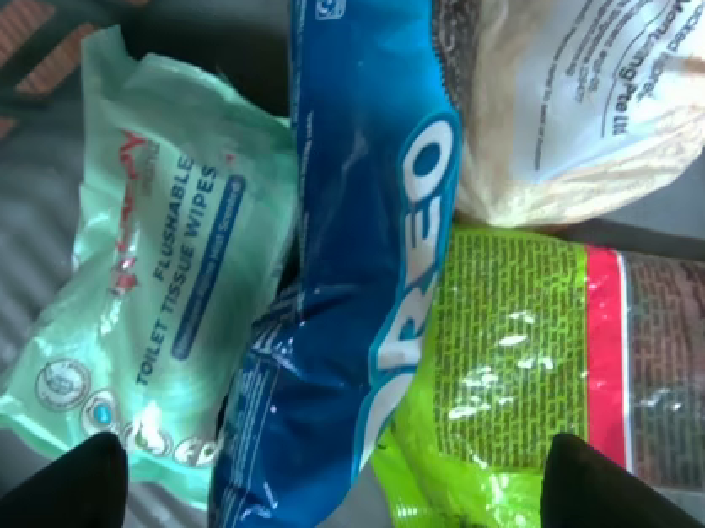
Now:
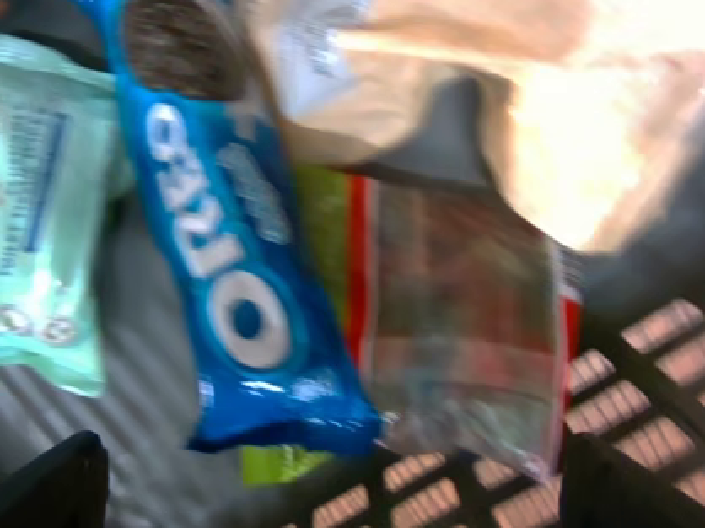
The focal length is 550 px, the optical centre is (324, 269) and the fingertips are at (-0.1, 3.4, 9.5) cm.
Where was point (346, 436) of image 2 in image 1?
out of view
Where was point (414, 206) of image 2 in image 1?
[671, 284]
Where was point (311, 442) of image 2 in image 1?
out of view
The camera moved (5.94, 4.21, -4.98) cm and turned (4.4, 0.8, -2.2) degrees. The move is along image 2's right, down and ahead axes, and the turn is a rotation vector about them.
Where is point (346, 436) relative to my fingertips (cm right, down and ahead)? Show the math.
Match in image 1: out of view, so can't triangulate
Estimated depth ~ 16.9 cm
Right of the camera = (x - centre x) * depth / focal length = (346 - 324) * 16.9 / 550 = 0.7 cm
Down from the camera = (y - centre y) * depth / focal length = (436 - 269) * 16.9 / 550 = 5.1 cm
From the fingertips = (right, down, depth) - fingertips = (0.7, 5.1, 16.9) - (-0.1, 3.4, 9.5) = (0.8, 1.7, 7.4) cm
Would the fingertips close on that exact spot? no
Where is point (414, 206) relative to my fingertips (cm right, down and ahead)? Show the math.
Match in image 1: (671, 284)
Lens distortion: small
With the camera's turn undone = (671, 284) rotated by (-4.4, -0.8, 2.2) degrees = (661, 339)
Parallax in x = 661 - 414 = 247 px
Pixels from centre = 661 - 324 = 337 px
Depth = (focal length * move right - pixels from centre * move ahead) / parallax = (550 * 5.94 - 337 * (-4.98)) / 247 = (3267 - (-1678.26)) / 247 = 4945.26 / 247 = 20.0 cm
Right of the camera = (x - centre x) * depth / focal length = (414 - 324) * 20.0 / 550 = 3.3 cm
Down from the camera = (y - centre y) * depth / focal length = (206 - 269) * 20.0 / 550 = -2.3 cm
From the fingertips = (right, down, depth) - fingertips = (3.3, -2.3, 20.0) - (-0.1, 3.4, 9.5) = (3.4, -5.7, 10.5) cm
Would the fingertips close on that exact spot? no
